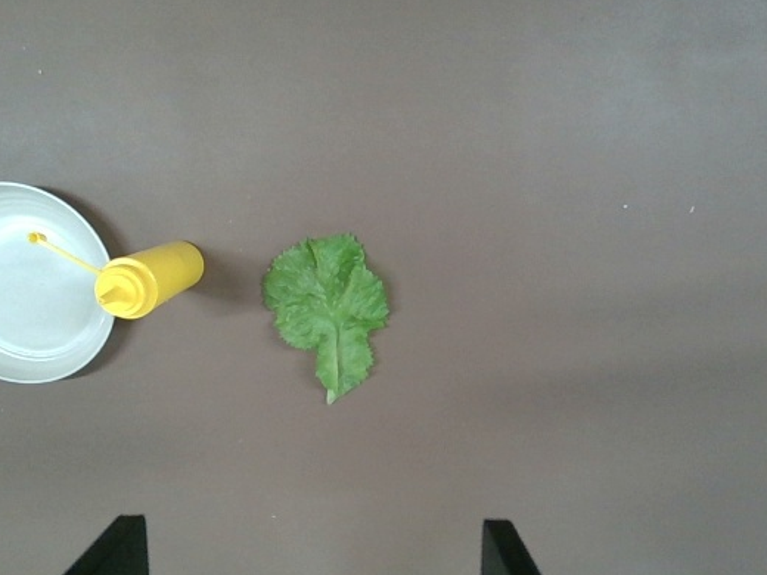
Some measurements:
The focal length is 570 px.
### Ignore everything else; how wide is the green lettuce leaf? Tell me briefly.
The green lettuce leaf is roughly 4.3 inches across.

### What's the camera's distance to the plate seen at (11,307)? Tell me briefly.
Seen from the camera, the plate seen at (11,307) lies at a depth of 22.7 inches.

